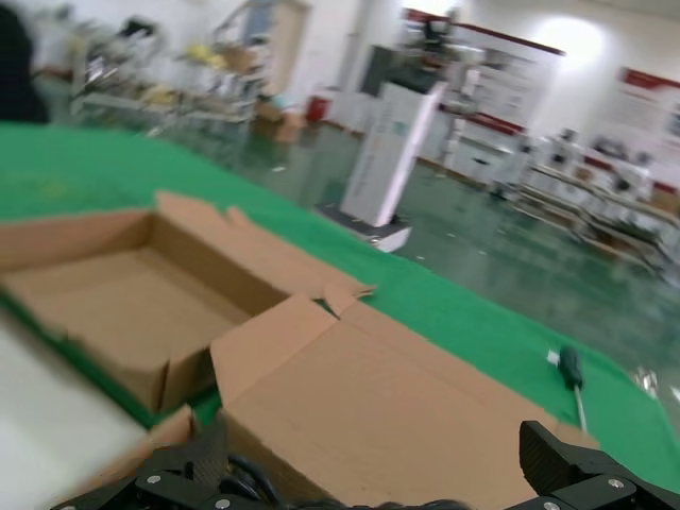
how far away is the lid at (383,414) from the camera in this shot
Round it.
0.35 m
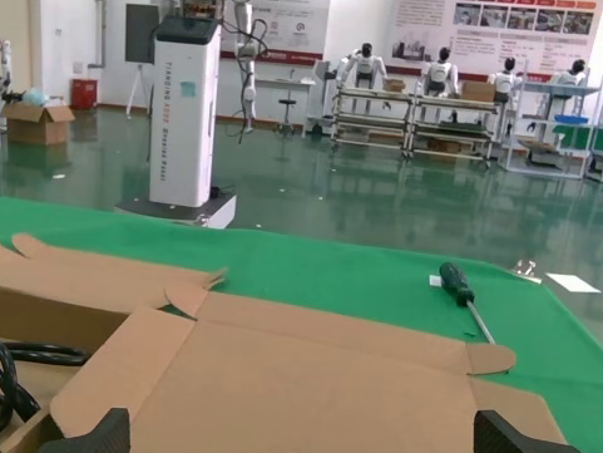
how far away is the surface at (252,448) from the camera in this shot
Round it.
0.33 m
